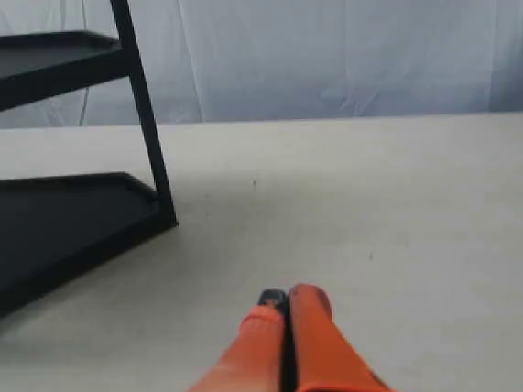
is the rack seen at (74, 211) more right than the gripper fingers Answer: No.
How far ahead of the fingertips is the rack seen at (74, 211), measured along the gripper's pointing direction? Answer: 33.2 centimeters.
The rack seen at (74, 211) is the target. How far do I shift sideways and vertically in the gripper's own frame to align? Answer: Left 21.7 centimeters; down 9.9 centimeters.
